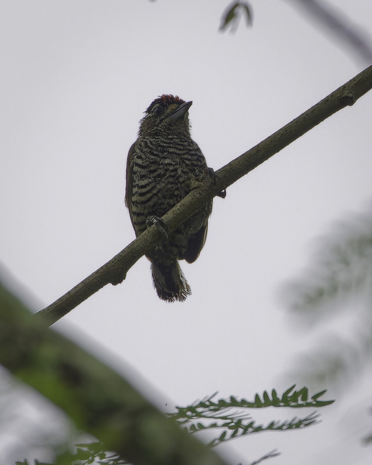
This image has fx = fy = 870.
How far apart, point to point, are the spot at pixel (149,185) and the bird at (165,188) in centimeters? Return JSON.
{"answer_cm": 0.8}
Please report the distance between the lens and the bird at (165,188). Measure in centimeters. Return JSON.
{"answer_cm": 38.5}
Taking depth into account, what's the distance between the spot at pixel (140,183) and the spot at pixel (169,109) in centimeters? Return JSON.
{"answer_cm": 5.2}
Looking at this photo, what's the depth of the spot at pixel (149,185) in centimeters? Return JSON.
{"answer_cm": 38.7}
Estimate depth: the spot at pixel (169,109). Measure in centimeters. Return JSON.
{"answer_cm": 42.4}
